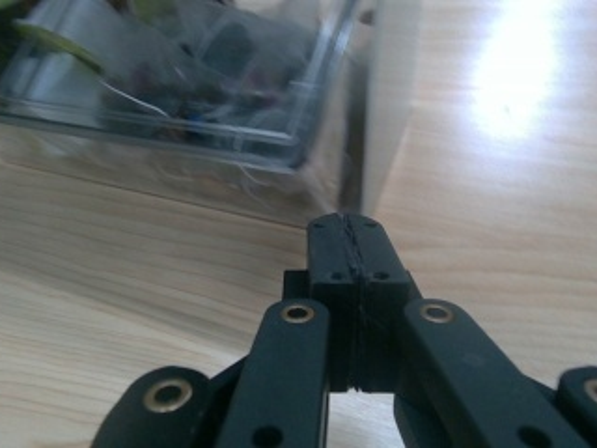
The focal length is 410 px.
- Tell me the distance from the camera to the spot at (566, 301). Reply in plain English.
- About 16.3 cm from the camera.
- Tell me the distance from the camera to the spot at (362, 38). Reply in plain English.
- About 14.5 cm from the camera.
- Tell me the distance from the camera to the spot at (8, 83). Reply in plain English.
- About 19.6 cm from the camera.
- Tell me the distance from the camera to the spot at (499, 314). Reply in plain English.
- About 16.2 cm from the camera.
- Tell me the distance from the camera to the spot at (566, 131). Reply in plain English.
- About 23.6 cm from the camera.
